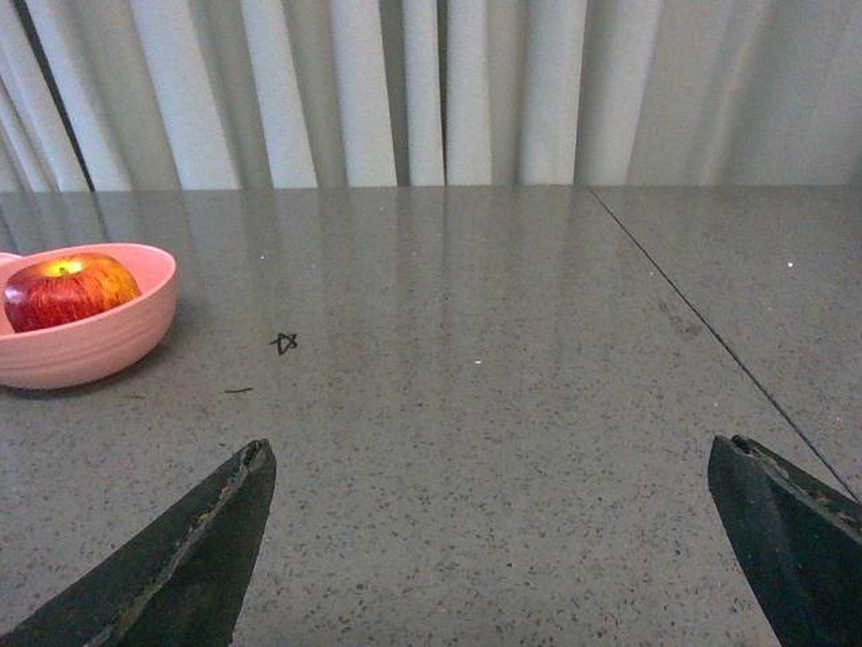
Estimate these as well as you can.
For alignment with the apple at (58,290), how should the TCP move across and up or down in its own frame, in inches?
9.4 inches to the left, 2.9 inches down.
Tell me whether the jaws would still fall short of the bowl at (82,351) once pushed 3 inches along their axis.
Yes.
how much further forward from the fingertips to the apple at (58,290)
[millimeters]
221 millimeters.
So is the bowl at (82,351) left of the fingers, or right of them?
Left.
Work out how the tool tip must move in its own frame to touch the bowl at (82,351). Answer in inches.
8.1 inches to the left, 3.6 inches down, 6.9 inches forward.
